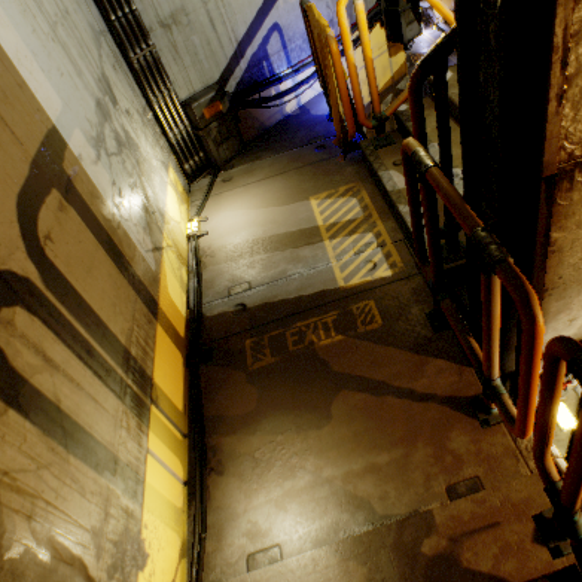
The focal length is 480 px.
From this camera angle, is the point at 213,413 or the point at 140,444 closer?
the point at 140,444

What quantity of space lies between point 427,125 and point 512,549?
3229 millimetres

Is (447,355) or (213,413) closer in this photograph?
(447,355)

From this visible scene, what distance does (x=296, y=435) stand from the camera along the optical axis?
305cm

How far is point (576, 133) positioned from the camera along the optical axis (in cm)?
171

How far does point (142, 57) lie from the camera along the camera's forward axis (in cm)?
444

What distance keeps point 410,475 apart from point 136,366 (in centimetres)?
165

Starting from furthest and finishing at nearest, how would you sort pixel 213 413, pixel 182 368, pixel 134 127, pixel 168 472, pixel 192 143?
pixel 192 143 > pixel 134 127 > pixel 182 368 > pixel 213 413 > pixel 168 472

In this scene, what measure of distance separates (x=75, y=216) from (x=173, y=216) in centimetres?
185

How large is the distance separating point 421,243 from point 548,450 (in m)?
1.46

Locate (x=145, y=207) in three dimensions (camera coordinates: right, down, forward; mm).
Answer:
(-1129, -676, 3805)

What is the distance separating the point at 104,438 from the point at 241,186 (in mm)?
3292

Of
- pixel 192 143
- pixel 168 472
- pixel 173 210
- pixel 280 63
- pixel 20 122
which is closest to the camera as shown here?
pixel 20 122

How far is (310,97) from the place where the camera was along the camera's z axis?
20.2 ft

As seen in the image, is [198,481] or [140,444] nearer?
[140,444]

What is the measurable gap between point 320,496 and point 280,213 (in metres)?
2.64

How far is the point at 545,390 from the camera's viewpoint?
177cm

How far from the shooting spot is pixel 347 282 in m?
3.76

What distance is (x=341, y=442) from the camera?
2936 millimetres

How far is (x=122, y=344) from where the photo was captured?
280 cm

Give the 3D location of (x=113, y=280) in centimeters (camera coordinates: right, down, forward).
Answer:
(-102, -8, 291)

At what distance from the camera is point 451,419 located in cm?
282

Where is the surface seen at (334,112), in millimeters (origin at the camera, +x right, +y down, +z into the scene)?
(440, -1813, 4598)
